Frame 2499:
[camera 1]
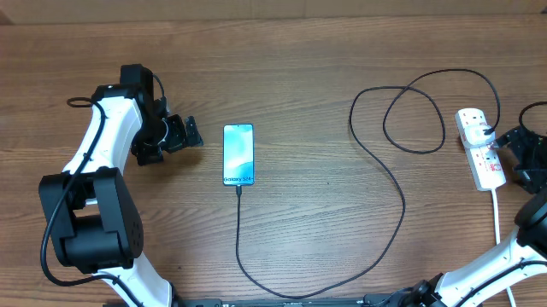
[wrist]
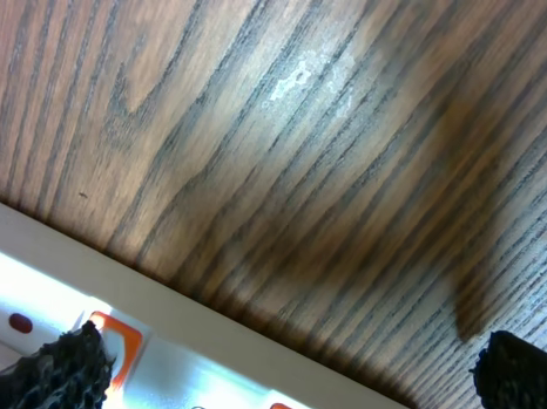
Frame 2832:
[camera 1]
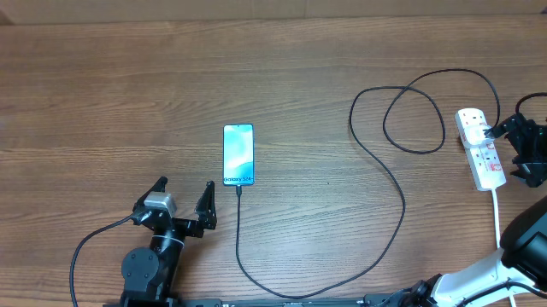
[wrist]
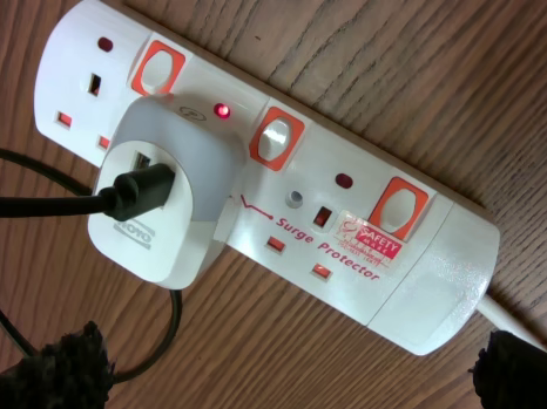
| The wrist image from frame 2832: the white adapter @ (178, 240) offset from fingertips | Left by 1.6 in, then up by 0.3 in, then forward by 1.6 in |
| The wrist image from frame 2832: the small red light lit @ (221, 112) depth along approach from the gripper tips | 3.1 in |
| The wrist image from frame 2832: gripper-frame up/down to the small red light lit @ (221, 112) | Up by 1.7 in |
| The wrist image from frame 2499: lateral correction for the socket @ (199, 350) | Left by 1.0 in |
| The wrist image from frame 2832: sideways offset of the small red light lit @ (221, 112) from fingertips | Left by 1.2 in |
